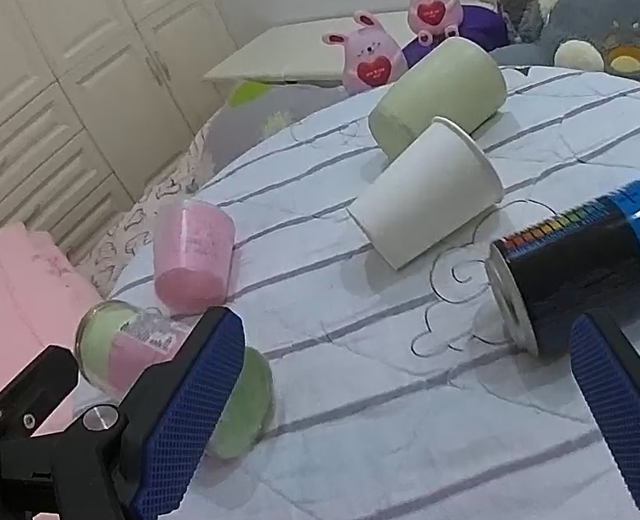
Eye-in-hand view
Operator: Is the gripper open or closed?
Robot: The gripper is open.
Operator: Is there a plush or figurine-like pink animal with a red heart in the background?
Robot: Yes, a pink animal figure with a red heart is visible in the background.
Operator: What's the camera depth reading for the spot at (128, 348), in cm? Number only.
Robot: 29.0
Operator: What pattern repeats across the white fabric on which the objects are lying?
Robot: The white fabric bears a pattern of grey stripes.
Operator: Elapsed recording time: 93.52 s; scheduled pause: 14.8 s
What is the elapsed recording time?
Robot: 93.52 s
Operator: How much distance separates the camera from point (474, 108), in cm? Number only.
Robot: 38.1
